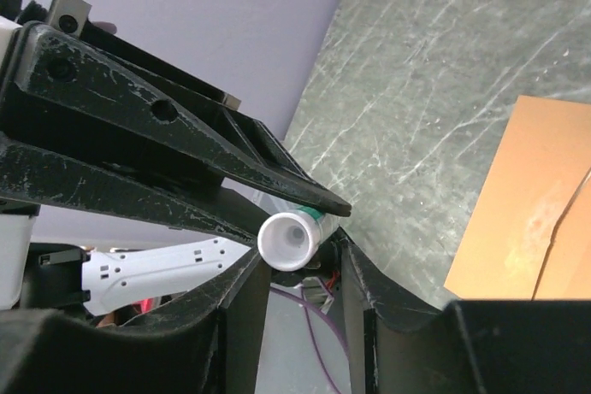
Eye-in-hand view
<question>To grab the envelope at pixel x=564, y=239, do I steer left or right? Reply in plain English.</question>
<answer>I'm going with right.</answer>
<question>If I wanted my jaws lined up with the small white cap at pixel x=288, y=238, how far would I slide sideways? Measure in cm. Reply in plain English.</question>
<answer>0.7 cm to the left or so.</answer>
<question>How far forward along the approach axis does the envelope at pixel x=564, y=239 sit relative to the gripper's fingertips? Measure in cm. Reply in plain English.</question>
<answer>Roughly 10.6 cm.</answer>
